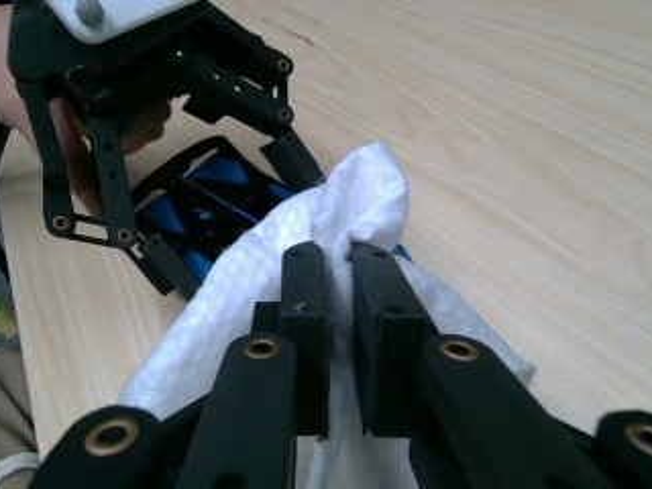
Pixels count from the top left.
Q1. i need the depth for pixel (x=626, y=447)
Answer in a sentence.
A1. It's about 5.3 cm away.

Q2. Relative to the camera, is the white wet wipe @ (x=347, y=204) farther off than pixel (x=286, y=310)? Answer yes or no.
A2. yes

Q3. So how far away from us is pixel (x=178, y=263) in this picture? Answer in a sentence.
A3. It's about 17.3 cm away.

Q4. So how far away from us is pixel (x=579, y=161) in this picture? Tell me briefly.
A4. Close to 23.1 cm.

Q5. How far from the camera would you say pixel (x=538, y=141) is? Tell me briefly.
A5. Close to 24.5 cm.

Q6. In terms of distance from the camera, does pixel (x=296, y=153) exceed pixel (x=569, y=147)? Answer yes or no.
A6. no

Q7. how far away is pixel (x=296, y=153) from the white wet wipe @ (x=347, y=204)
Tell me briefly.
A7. About 8.9 cm apart.

